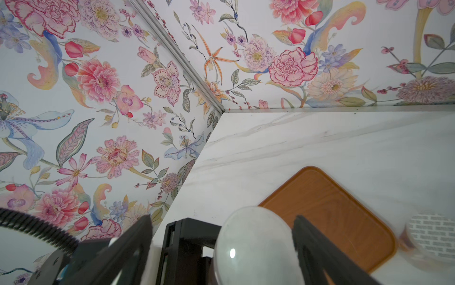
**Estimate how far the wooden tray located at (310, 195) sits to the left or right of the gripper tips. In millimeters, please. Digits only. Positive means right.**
230

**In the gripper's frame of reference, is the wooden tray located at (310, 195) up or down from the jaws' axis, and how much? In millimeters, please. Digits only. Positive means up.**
-227

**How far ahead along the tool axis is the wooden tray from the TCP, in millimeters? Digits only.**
249

